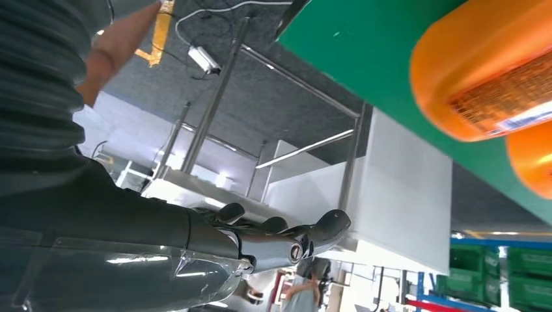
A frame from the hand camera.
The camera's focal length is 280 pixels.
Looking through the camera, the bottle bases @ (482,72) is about 16 cm away.
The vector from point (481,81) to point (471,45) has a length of 2 cm.
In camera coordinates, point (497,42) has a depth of 15 cm.
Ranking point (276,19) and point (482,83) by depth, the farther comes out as point (276,19).
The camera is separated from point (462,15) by 17 cm.
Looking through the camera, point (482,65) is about 16 cm away.
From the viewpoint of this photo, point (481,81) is 16 cm away.
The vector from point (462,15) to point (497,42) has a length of 3 cm.
